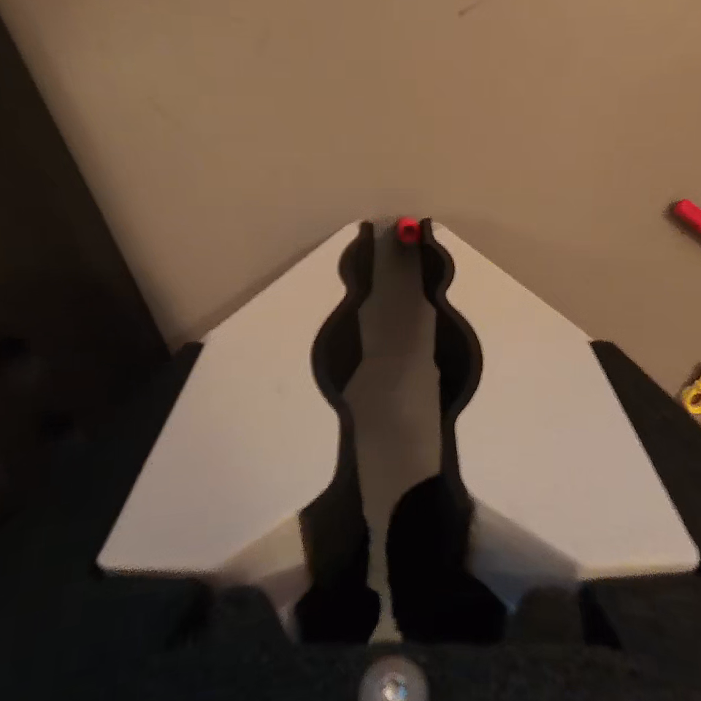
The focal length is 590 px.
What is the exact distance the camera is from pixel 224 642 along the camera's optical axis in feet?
0.200

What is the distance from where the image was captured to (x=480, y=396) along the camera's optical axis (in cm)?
8.4

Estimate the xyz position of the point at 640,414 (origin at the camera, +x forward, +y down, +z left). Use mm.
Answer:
(79, 8, -41)

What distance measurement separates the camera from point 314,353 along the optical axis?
9.4 centimetres

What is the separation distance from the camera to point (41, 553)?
0.071m

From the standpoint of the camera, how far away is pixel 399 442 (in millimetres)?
179

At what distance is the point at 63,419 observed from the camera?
0.157 m

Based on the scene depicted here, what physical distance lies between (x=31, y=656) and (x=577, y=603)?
5.3 cm

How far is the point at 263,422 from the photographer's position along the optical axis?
84 millimetres

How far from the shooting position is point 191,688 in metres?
0.055

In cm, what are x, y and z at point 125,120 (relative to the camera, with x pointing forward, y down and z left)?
(14.3, -5.7, 5.3)

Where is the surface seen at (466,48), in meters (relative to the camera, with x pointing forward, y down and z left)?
(0.133, -0.074, -0.029)

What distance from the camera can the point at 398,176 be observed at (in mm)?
146
